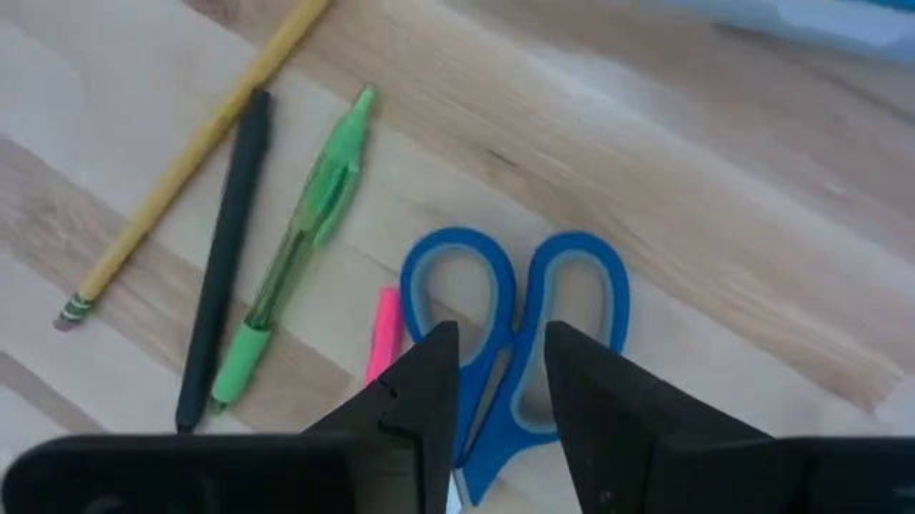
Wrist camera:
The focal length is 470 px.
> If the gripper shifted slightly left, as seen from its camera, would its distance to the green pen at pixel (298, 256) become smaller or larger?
smaller
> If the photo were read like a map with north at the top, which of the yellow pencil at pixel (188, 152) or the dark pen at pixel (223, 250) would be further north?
the yellow pencil
